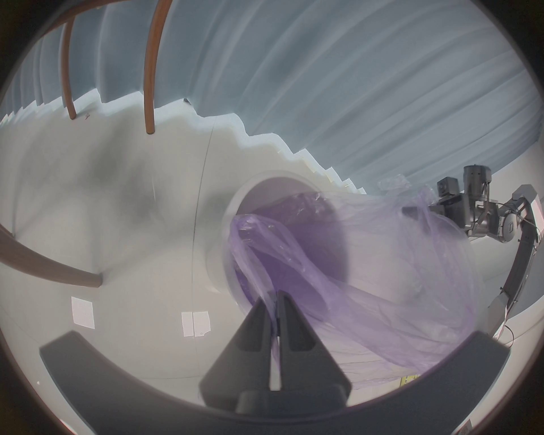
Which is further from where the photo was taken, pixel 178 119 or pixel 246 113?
pixel 246 113

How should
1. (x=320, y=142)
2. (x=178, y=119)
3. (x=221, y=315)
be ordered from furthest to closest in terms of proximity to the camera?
(x=320, y=142)
(x=178, y=119)
(x=221, y=315)

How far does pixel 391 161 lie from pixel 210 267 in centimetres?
101.3

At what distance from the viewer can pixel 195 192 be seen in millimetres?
366

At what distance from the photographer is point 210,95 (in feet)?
1.110

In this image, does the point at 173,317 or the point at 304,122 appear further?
the point at 304,122

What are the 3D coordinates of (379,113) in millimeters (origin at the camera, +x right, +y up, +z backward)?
(440, 432, -435)

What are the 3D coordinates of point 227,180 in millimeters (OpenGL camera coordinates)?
(-138, 116, -435)

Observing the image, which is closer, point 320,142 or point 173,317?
point 173,317

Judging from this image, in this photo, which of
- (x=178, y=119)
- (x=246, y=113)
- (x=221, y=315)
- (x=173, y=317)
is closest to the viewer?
(x=173, y=317)

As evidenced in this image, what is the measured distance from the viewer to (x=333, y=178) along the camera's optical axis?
85.1 centimetres

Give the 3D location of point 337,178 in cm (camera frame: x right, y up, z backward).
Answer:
(41.9, 25.6, -88.0)

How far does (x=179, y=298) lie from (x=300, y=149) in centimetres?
70.4

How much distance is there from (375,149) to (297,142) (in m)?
0.418

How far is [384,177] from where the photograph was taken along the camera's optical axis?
811 millimetres

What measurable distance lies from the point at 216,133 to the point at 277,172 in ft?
1.375

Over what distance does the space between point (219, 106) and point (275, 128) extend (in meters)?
0.245

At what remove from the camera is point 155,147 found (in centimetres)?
32.8

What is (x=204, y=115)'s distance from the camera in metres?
0.405

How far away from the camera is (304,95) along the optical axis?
41.9 centimetres

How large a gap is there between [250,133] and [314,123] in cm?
25.8

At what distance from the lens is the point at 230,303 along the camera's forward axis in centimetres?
32.6

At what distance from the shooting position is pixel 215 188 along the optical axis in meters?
0.404
